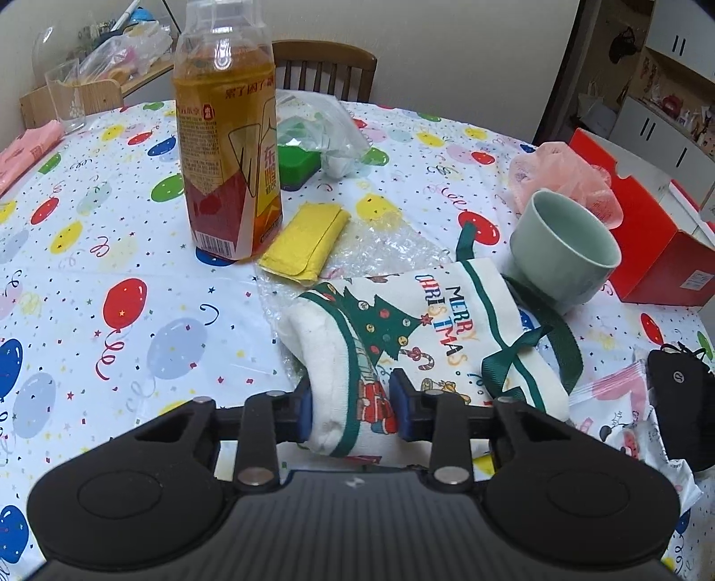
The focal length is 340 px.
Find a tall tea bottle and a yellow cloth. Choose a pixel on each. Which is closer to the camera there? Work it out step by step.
Tall tea bottle: pixel (224, 69), depth ~ 13.9 cm
Yellow cloth: pixel (296, 255), depth ~ 23.0 cm
Comparison: 13.9 < 23.0
Answer: tall tea bottle
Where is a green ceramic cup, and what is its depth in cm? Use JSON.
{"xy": [564, 255], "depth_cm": 19.3}
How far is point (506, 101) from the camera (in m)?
1.046
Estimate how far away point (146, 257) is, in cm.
23.6
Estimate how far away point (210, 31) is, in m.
0.125
